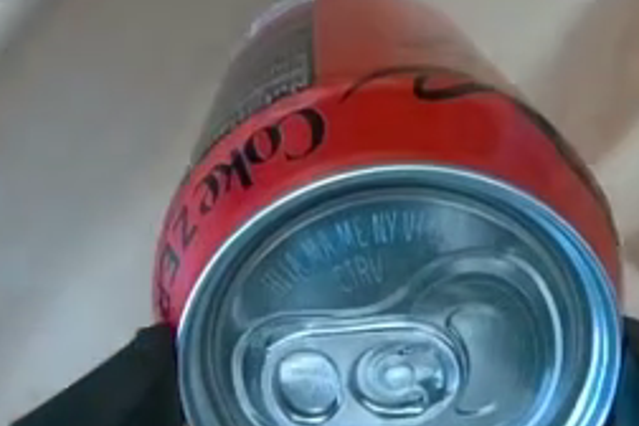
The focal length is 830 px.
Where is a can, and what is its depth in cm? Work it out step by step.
Location: (389, 264)
Edges: (178, 187), (614, 374)
Size in pixels = sqrt((614 - 178)^2 + (374 - 187)^2) = 474 px
Real size: about 5.7 cm
Distance = focal length * real size / size in pixels = 830 * 5.7 / 474 = 10.0 cm
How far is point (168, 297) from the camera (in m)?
0.100
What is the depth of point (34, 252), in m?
0.264
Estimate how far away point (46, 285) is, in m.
0.268
